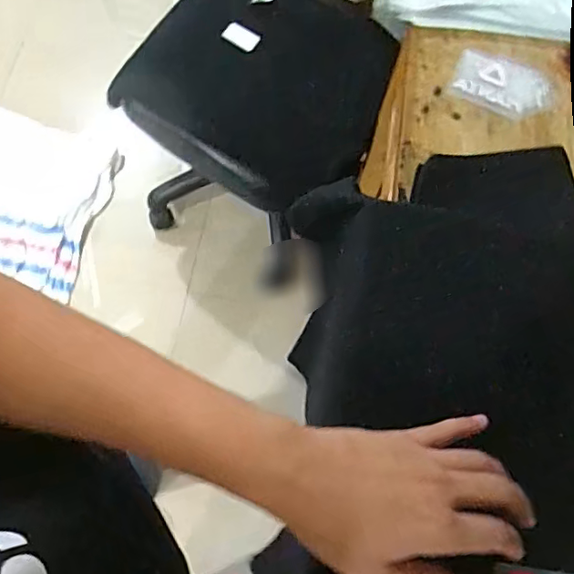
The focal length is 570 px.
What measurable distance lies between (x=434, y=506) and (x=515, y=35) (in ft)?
1.939

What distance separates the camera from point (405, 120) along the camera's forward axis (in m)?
0.653

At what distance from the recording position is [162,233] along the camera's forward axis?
4.809 ft

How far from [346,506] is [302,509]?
2.3 cm

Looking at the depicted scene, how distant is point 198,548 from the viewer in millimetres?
1170

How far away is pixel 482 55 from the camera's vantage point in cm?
66.4

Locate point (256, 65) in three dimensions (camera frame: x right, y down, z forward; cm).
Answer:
(-6.0, -43.5, 111.7)

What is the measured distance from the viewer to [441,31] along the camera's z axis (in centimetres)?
67.3

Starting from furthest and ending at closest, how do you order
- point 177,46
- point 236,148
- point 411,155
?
point 236,148
point 177,46
point 411,155

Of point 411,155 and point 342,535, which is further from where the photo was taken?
point 411,155

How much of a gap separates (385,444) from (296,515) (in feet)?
0.223

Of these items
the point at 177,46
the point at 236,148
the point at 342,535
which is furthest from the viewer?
the point at 236,148

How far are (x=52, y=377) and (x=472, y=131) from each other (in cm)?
51.8

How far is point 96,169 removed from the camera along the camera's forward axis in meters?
1.454

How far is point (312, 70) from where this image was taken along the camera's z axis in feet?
3.681

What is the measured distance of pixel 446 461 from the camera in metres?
0.330

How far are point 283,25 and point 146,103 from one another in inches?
12.25

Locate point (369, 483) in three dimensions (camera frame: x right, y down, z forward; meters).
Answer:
(0.044, 0.104, 0.301)

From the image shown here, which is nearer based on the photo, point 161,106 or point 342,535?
point 342,535

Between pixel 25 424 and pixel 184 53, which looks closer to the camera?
pixel 25 424

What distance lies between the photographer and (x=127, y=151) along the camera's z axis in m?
1.473

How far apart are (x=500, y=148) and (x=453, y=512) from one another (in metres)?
0.446

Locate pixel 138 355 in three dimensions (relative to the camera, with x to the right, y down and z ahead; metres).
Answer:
(-0.079, 0.037, 0.304)
